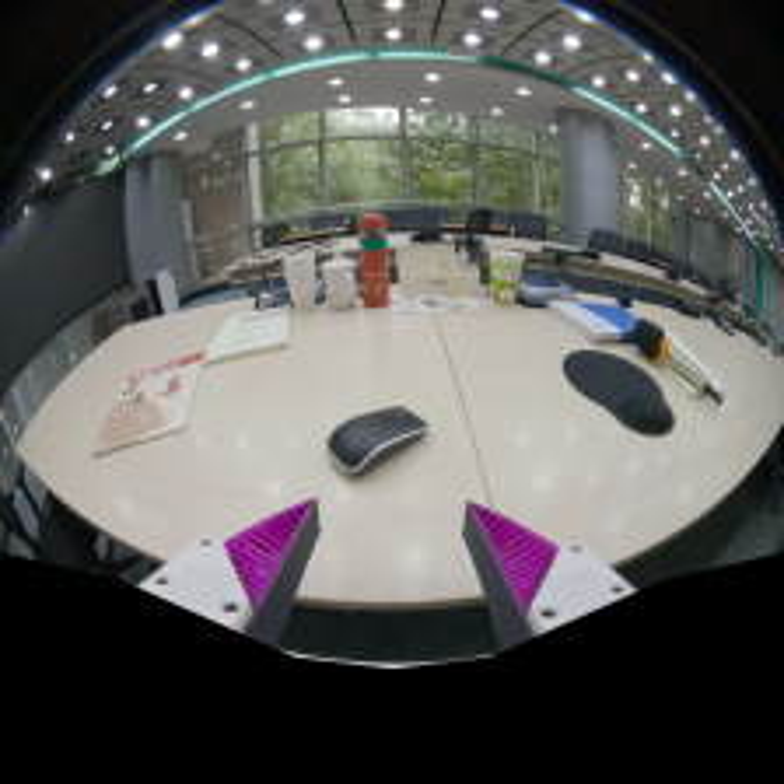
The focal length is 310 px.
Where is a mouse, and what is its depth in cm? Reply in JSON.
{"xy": [362, 446], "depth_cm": 29.7}
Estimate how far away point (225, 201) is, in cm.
403.5
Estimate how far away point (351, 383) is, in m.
0.44
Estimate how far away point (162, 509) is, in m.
0.24
